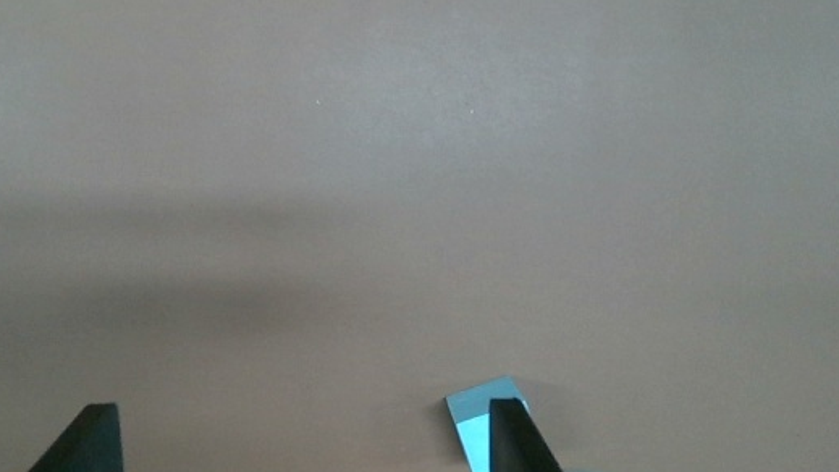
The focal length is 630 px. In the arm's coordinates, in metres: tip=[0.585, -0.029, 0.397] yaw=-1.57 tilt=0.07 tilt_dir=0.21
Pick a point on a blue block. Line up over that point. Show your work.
Blue block: pixel (467, 404)
Spot straight below the gripper: (338, 223)
Gap right in the picture ~ 0.114 m
Gap up in the picture ~ -0.161 m
Picture right, in the arm's axes = (cos(yaw), sin(yaw)) = (cos(-1.57), sin(-1.57)) = (0.001, -1.000)
Picture up, in the arm's axes = (-sin(yaw), cos(yaw)) = (1.000, 0.001)
Move = gap right * picture right + gap up * picture up = 0.114 * (0.001, -1.000) + (-0.161) * (1.000, 0.001) = (-0.161, -0.114) m
Goal = tip + move = (0.585, -0.029) + (-0.161, -0.114) = (0.424, -0.143) m
Distance to move = sqrt((-0.161)**2 + (-0.114)**2) = 0.197 m
Lined up before the move (within 0.02 m)? 0.197 >= 0.02, so no
